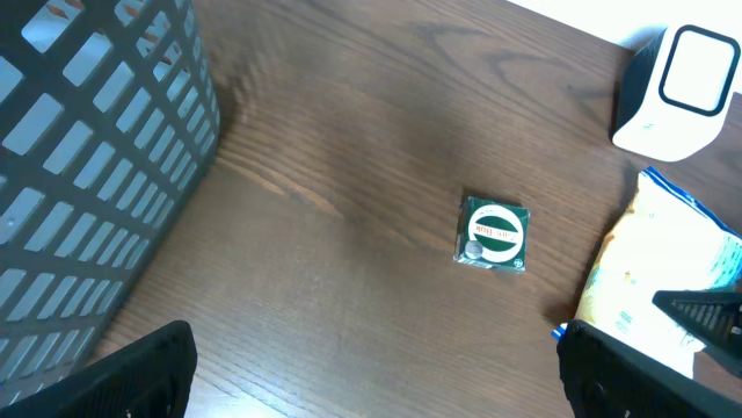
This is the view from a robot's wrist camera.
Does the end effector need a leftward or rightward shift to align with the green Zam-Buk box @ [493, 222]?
right
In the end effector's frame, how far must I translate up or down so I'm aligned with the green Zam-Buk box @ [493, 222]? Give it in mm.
down 100
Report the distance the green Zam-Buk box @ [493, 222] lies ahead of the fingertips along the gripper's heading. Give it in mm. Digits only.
253
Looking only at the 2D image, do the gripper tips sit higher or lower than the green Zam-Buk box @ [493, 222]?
lower
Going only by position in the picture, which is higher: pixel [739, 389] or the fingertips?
the fingertips
